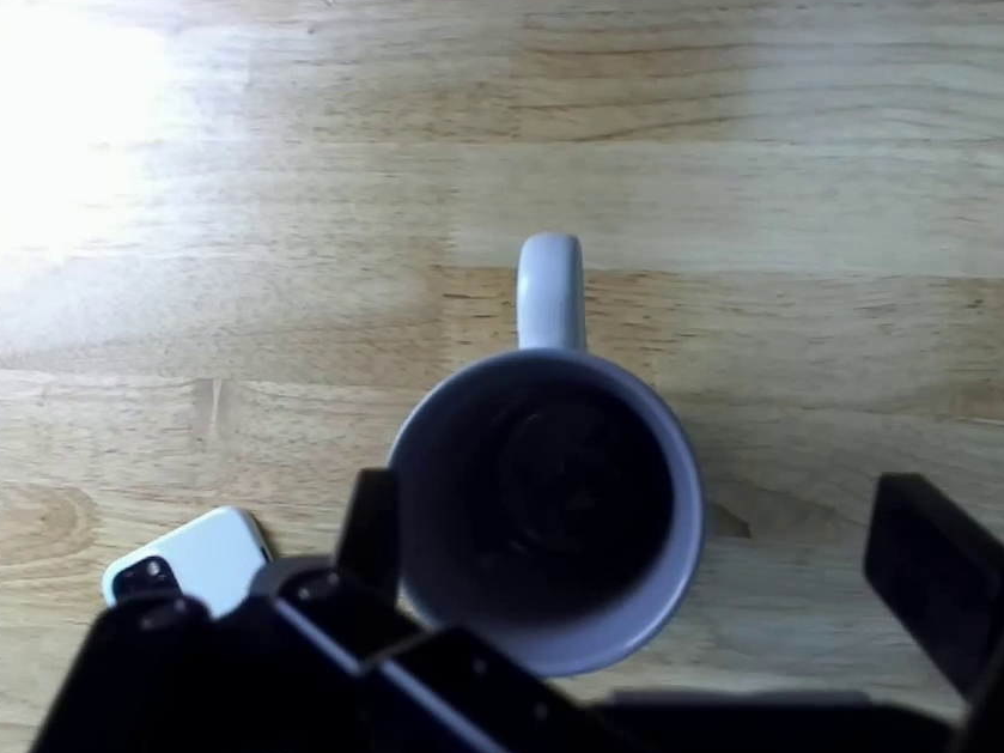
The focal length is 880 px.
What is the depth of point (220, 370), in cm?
37.9
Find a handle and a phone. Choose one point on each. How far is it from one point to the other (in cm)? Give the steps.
Handle: pixel (552, 327), depth ≈ 24.3 cm
Phone: pixel (201, 564), depth ≈ 37.1 cm
Difference in the image plane ≈ 16.4 cm
Depth difference = 37.1 − 24.3 = 12.8 cm
Total distance = √(difference in the image plane² + depth difference²) = √(16.4² + 12.8²) = 20.8 cm
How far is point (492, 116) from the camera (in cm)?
35.7
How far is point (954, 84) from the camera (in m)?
0.325
